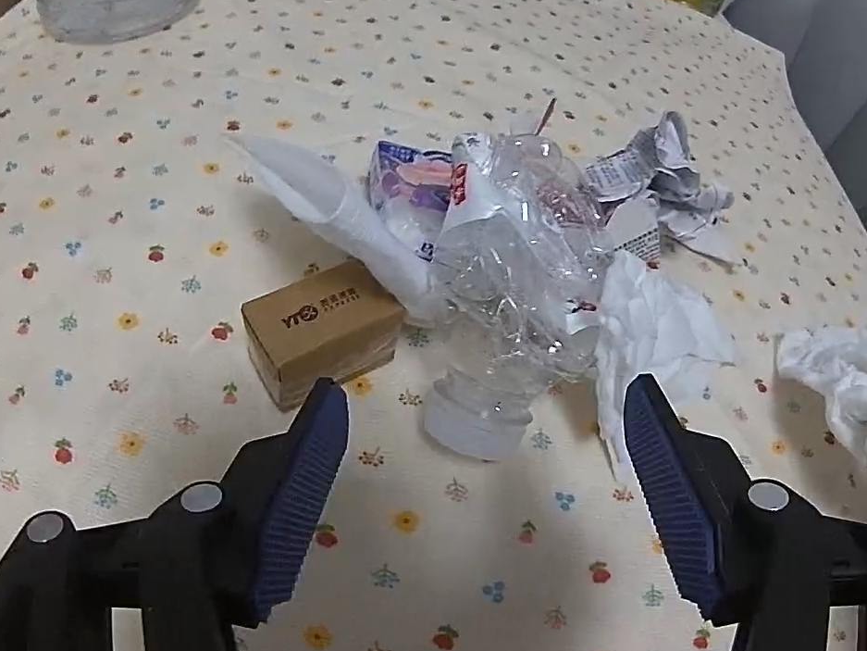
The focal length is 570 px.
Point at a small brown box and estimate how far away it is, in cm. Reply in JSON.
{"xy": [331, 324], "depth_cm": 16.6}
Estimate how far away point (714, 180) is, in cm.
35.1
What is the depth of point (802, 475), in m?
0.207
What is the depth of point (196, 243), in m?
0.207
